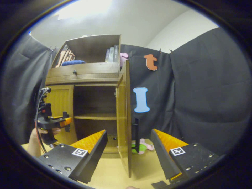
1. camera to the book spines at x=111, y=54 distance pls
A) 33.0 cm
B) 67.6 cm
B) 67.6 cm
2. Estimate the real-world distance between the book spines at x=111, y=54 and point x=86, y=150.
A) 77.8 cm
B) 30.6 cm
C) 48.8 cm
A) 77.8 cm
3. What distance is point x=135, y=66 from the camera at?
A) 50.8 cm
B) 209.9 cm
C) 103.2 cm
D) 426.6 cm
C) 103.2 cm
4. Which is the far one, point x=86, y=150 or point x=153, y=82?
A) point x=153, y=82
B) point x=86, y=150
A) point x=153, y=82
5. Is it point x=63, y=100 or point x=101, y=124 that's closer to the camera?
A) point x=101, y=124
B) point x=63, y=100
B) point x=63, y=100
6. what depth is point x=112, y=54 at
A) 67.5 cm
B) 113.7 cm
A) 67.5 cm
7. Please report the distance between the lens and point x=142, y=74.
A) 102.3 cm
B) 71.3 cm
A) 102.3 cm
